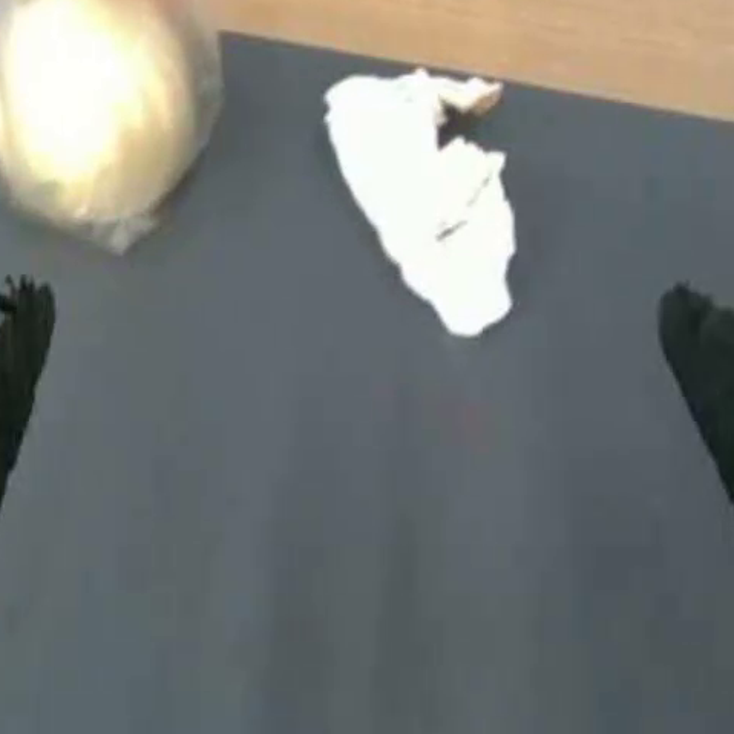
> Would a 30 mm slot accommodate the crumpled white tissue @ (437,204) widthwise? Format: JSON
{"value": false}
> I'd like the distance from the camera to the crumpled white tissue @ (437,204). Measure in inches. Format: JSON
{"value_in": 10.8}
